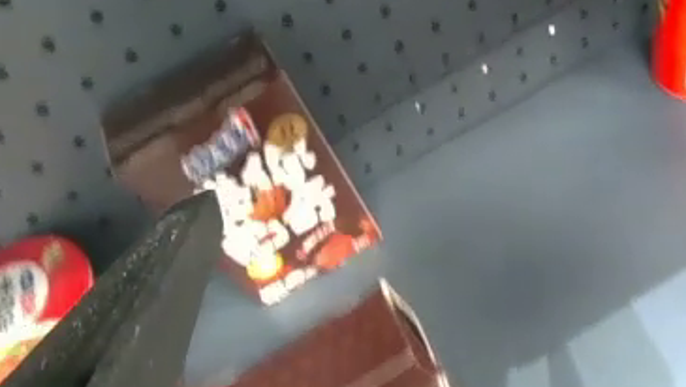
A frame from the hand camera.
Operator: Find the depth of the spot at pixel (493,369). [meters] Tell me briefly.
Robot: Depth: 0.325 m.
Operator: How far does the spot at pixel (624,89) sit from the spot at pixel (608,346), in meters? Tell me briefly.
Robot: My estimate is 0.186 m.
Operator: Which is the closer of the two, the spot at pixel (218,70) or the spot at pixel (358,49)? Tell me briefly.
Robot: The spot at pixel (218,70) is closest.
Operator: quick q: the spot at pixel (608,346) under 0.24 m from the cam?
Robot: no
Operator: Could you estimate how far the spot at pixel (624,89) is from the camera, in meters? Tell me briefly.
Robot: About 0.406 m.
